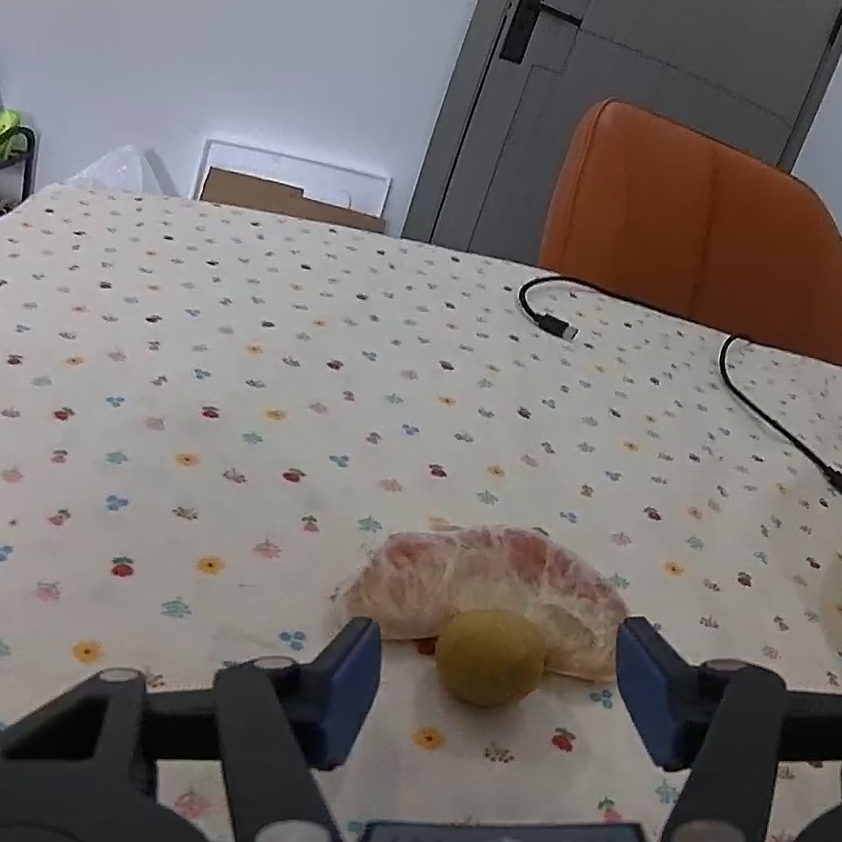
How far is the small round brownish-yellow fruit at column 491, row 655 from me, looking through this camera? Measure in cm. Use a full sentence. Relative to the camera, the small round brownish-yellow fruit at column 491, row 655 sits at a depth of 17.0 centimetres.
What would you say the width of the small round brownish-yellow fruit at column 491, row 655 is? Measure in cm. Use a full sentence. In reality, the small round brownish-yellow fruit at column 491, row 655 is 2.8 centimetres wide.
